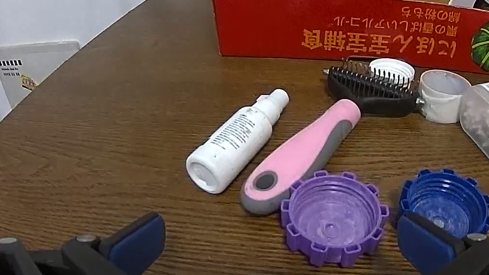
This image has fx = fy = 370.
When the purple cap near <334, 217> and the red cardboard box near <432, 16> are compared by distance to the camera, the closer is the purple cap.
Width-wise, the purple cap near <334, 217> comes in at 2 inches.
